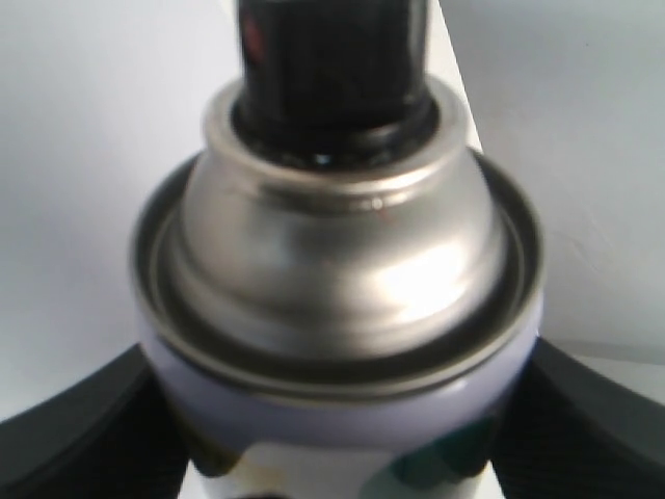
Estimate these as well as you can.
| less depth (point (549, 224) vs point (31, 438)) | point (31, 438) |
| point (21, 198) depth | 0.17 metres |
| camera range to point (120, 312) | 0.19 metres |
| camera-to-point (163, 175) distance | 0.21 metres |
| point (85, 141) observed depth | 0.19 metres |
